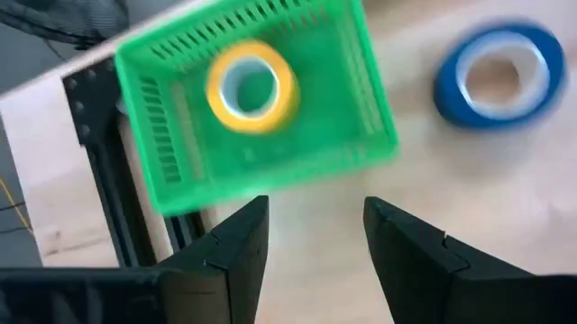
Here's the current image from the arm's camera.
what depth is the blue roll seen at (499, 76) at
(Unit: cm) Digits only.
18.3

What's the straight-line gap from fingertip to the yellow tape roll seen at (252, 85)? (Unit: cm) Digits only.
13.9

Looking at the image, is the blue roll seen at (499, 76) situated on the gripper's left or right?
right

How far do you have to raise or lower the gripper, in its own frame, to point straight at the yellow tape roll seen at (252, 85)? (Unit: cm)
3.6 up

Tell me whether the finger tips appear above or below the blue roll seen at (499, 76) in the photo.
below

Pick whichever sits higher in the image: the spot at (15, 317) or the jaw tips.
the jaw tips

